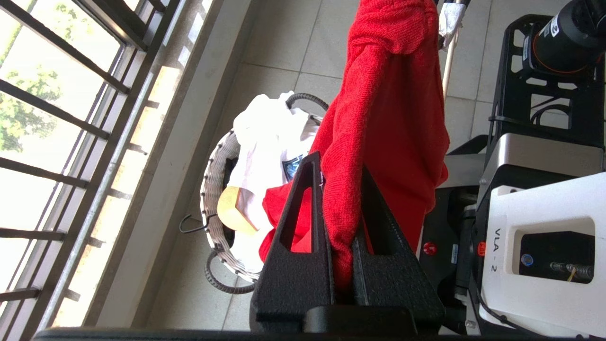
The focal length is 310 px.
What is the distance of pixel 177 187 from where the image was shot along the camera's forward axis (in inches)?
37.86

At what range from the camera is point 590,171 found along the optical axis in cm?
45.3

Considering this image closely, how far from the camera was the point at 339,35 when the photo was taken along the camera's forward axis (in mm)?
1122

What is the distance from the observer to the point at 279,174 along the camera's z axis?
25.71 inches

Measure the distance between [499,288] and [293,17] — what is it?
110.8 cm

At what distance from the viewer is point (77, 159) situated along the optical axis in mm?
759

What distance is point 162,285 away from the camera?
0.990m

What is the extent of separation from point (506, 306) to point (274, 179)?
1.465ft

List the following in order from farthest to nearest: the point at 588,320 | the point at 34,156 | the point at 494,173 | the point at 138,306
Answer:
1. the point at 138,306
2. the point at 34,156
3. the point at 494,173
4. the point at 588,320

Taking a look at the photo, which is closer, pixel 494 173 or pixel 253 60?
pixel 494 173

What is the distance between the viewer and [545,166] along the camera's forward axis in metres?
0.459

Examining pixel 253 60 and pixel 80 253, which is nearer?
pixel 80 253

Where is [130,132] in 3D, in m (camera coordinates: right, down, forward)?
(-0.459, -0.111, 0.812)

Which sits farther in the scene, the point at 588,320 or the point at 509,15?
the point at 509,15

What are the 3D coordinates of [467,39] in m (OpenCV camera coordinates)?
(0.565, -0.463, 1.048)

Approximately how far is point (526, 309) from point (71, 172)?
0.929m

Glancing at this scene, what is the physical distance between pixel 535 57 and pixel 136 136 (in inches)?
34.87

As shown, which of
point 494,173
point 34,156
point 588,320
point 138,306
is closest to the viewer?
point 588,320

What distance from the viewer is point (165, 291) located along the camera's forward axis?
98.4 centimetres

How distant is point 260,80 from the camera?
112.0cm

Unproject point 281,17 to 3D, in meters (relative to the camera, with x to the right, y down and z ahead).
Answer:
(-0.084, -0.600, 1.175)

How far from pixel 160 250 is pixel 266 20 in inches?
35.94

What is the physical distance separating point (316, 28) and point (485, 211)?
0.926 metres
